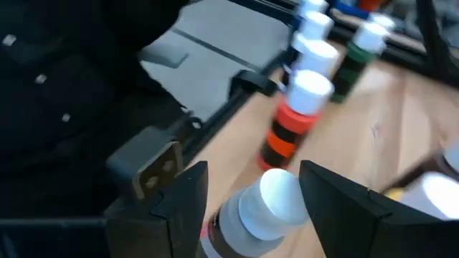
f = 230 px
If I crop the image to keep only what lies left of the gripper, will the white cap seen at (x=311, y=89) still be in the crop?

no

If the gripper slid straight sideways into the brown bottle seen at (x=442, y=162), which side of the brown bottle seen at (x=442, y=162), as the camera sees it, would not take the hit, right or left?

right

If a flashlight at the white cap seen at (x=311, y=89) were aimed straight at the brown bottle seen at (x=442, y=162), which way across the photo would its beam point, left or right?

right

